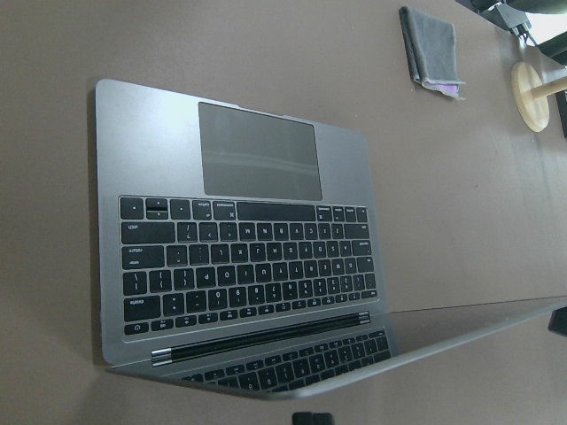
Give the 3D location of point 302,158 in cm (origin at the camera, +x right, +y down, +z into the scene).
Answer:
(1.9, -5.8, 42.8)

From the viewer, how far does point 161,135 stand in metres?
0.34

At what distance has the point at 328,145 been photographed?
17.93 inches

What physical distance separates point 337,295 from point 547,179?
0.67 metres

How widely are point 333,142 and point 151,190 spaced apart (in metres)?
0.22

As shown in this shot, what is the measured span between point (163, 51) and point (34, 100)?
0.12 metres

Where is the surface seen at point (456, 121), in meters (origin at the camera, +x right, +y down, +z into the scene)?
(0.276, -0.149, 0.659)

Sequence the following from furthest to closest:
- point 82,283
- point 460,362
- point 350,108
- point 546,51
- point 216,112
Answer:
point 546,51
point 460,362
point 350,108
point 216,112
point 82,283

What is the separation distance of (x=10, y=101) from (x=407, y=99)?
480 millimetres

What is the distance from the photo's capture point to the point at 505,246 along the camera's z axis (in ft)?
2.25

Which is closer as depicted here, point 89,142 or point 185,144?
point 89,142

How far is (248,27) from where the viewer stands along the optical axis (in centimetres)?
42.6

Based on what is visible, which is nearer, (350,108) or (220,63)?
(220,63)

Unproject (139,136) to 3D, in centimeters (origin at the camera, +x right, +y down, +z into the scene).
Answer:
(-11.4, -6.2, 32.7)

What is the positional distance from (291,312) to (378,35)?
0.41 metres

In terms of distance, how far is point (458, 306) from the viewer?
566 millimetres

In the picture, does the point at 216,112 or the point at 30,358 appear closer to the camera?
the point at 30,358

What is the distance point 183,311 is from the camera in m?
0.32

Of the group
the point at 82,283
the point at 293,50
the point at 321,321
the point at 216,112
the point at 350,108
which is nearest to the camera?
the point at 82,283

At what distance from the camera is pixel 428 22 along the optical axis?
63.8 centimetres

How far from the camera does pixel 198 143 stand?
35.7cm

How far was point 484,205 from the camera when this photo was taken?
0.67 m

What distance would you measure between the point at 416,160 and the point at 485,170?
196 millimetres
